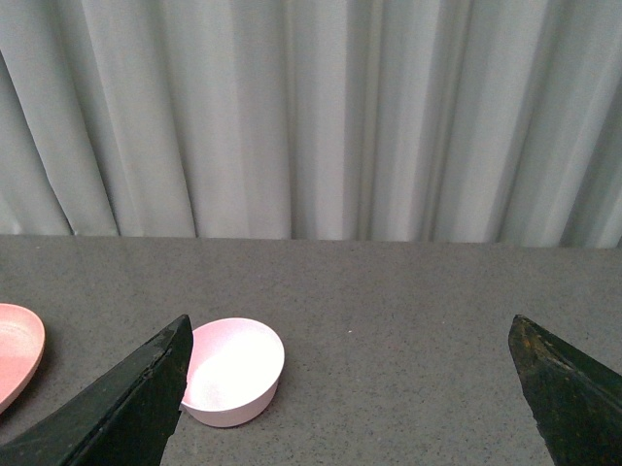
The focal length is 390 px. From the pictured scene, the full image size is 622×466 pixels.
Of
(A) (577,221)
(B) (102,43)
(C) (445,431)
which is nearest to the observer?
(C) (445,431)

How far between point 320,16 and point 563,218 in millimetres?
524

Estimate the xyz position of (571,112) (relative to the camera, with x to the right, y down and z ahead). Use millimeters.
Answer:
(396, -191, 583)

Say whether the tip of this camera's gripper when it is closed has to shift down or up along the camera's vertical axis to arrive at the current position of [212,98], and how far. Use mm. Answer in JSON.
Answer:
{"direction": "up", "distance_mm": 229}

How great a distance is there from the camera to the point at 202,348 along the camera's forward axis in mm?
447

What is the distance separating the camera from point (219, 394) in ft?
1.376

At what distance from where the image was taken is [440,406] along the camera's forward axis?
0.404m

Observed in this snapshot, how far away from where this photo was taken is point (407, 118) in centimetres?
60.2

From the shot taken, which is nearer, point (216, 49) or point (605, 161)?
point (216, 49)

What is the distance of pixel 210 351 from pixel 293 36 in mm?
443

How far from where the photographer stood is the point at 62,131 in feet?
1.938

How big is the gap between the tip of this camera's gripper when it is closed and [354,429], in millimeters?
331

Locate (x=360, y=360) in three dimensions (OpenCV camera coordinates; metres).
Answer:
(0.057, 0.146, 0.457)

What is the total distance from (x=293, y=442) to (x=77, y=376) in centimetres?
26.4

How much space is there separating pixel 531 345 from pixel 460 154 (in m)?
0.620

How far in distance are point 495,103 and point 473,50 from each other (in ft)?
0.276

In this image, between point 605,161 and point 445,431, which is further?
point 605,161

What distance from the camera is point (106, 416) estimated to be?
66mm

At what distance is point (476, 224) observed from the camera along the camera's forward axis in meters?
0.693

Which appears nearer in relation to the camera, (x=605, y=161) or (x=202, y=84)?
(x=202, y=84)

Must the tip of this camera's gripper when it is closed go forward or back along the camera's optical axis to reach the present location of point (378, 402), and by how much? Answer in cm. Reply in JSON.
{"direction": "forward", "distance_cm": 30.9}

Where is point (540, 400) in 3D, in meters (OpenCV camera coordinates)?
(0.052, 0.037, 0.087)

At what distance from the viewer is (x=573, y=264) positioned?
2.051ft

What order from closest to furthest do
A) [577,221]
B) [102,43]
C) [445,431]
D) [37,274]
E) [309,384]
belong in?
[445,431] → [309,384] → [102,43] → [37,274] → [577,221]

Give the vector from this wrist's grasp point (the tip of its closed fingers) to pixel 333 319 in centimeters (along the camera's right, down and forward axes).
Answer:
(2.2, 8.7, 41.7)

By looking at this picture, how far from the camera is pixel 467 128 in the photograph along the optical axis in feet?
2.053

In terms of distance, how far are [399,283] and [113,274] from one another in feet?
1.470
